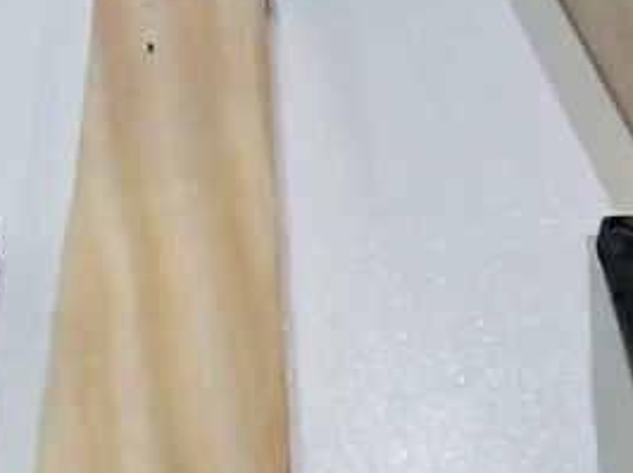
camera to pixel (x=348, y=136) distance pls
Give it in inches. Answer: About 4.2 inches.
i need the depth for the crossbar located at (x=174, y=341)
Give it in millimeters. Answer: I'd say 84 millimeters.
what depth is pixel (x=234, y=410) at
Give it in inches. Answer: 3.2 inches.
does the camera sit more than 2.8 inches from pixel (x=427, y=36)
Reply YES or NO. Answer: YES
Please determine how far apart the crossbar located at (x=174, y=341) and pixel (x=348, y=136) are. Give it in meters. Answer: Roughly 0.041 meters.
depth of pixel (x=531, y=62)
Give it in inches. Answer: Roughly 4.4 inches from the viewpoint.
